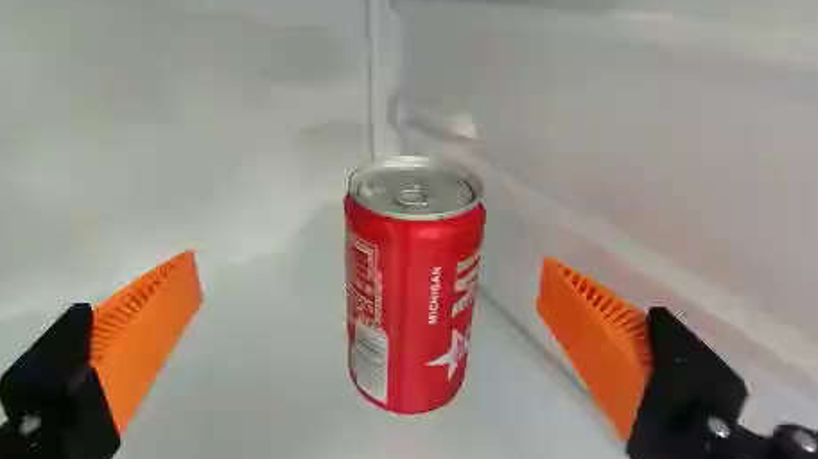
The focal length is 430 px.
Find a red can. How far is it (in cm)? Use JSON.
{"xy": [415, 210], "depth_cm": 15.7}
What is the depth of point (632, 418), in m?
0.12
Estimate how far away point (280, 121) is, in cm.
29.7
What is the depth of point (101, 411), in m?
0.11
